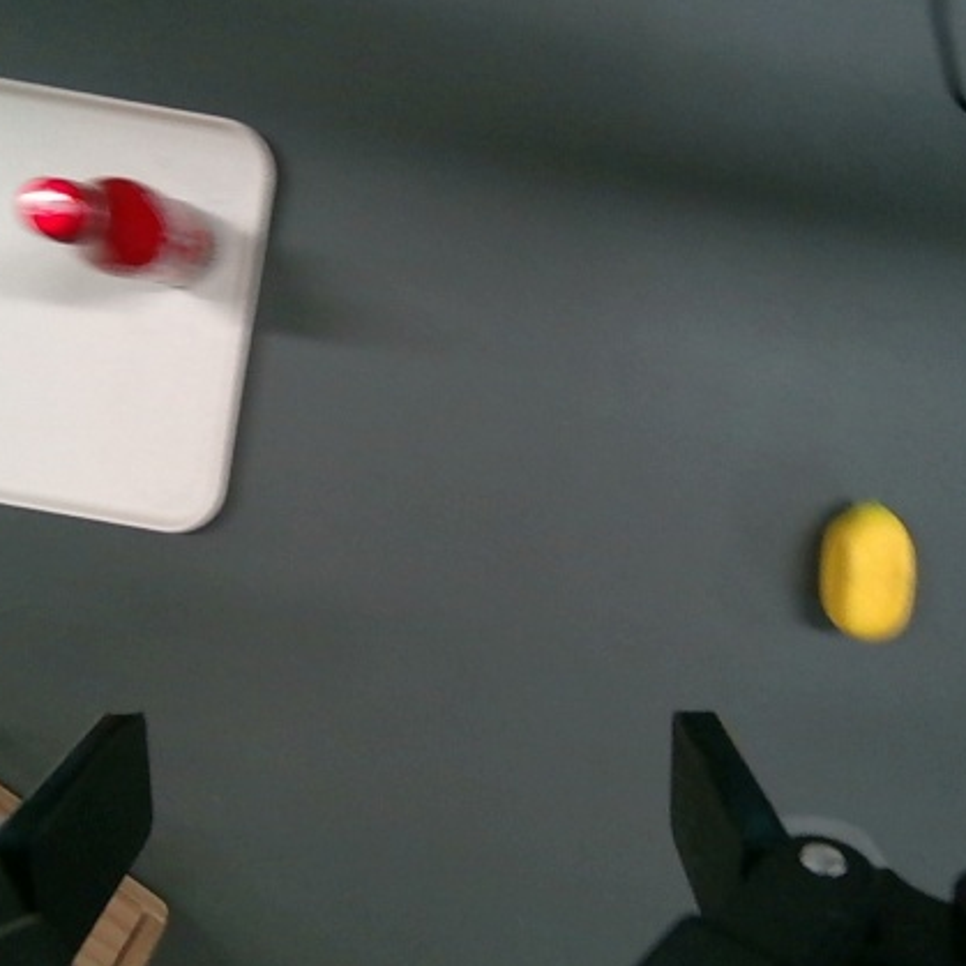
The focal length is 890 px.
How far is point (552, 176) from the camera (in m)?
0.571
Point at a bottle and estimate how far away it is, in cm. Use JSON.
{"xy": [134, 229], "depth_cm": 44.0}
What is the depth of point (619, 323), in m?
0.580
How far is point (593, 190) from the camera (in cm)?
57.2
